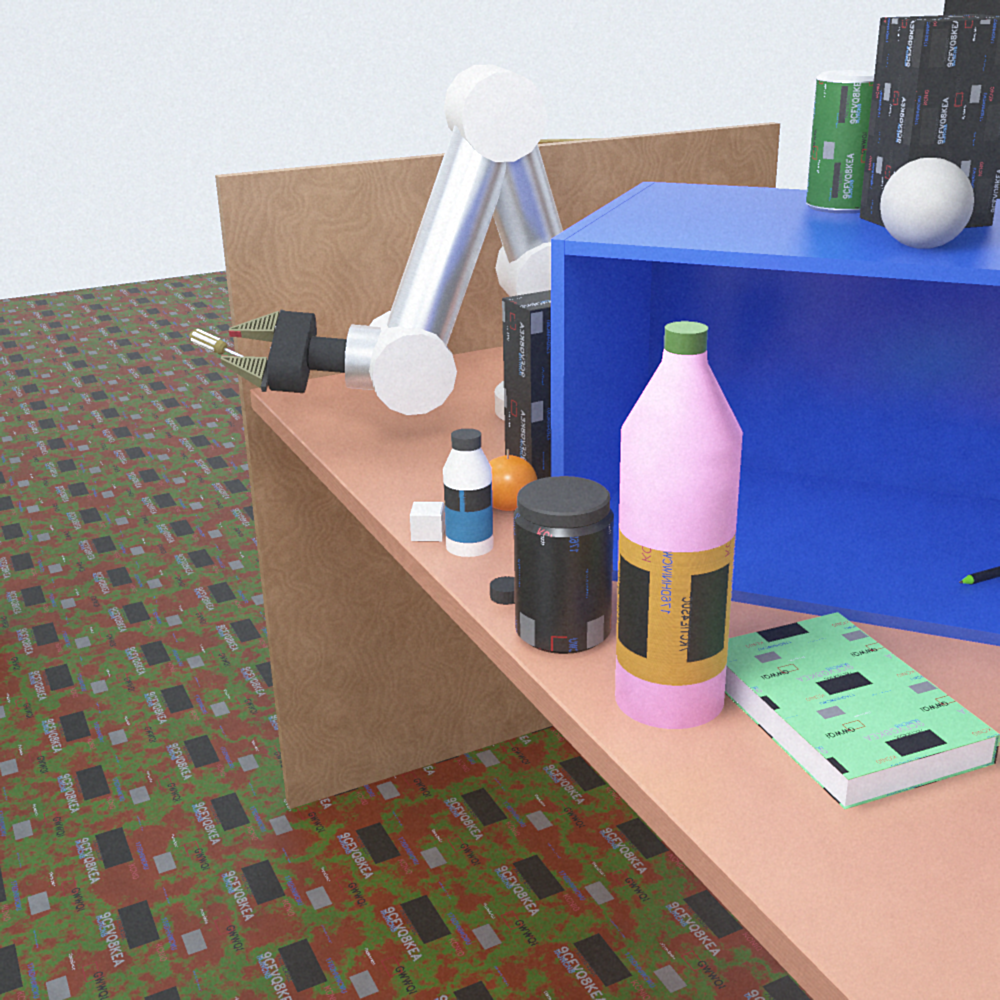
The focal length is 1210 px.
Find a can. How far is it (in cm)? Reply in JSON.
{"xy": [839, 140], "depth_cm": 110.5}
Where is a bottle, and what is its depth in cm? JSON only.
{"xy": [677, 540], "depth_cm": 87.9}
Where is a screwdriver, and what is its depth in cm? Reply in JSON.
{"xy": [210, 342], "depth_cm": 145.6}
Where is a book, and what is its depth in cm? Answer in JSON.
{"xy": [852, 710], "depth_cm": 91.9}
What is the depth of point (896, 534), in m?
1.22
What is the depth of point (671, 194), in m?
1.24
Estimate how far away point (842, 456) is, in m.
1.34
